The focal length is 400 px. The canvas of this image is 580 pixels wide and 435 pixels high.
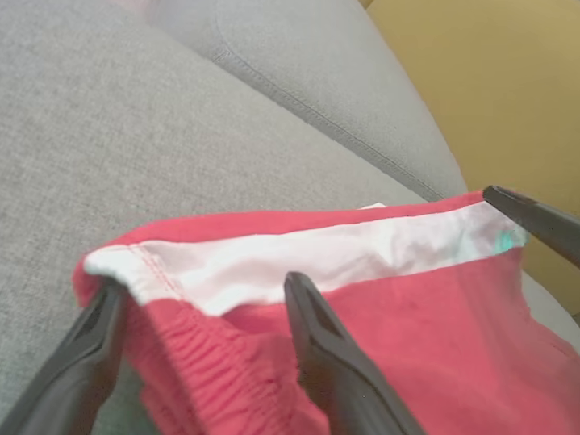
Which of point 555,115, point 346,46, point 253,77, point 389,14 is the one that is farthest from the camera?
point 389,14

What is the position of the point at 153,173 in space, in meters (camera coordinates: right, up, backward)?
(-0.060, 0.020, -0.170)

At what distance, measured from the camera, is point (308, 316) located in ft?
0.292

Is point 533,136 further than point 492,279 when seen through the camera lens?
Yes

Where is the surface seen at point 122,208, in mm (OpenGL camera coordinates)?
(-65, 4, -146)

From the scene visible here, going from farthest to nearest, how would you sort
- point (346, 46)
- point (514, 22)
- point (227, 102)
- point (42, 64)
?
point (514, 22) → point (346, 46) → point (227, 102) → point (42, 64)

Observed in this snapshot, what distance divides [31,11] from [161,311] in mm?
193

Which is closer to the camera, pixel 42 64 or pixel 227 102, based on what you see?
pixel 42 64

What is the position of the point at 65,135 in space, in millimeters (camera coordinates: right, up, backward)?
(-90, 34, -149)

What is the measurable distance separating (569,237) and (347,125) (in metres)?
0.351

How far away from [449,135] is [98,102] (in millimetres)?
879

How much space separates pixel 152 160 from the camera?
17.5 centimetres

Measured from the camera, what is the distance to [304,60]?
0.549m

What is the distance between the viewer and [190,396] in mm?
87

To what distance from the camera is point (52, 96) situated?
0.158 m

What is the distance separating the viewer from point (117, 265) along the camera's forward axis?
9.2 cm

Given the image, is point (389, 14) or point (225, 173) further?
point (389, 14)

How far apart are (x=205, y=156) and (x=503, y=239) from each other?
0.706ft

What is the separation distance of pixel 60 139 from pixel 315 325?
12.6 cm

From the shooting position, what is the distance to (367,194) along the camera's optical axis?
1.057ft

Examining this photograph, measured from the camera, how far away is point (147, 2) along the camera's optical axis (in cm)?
119.7

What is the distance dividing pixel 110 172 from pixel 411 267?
165 millimetres

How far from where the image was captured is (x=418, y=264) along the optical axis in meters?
0.237
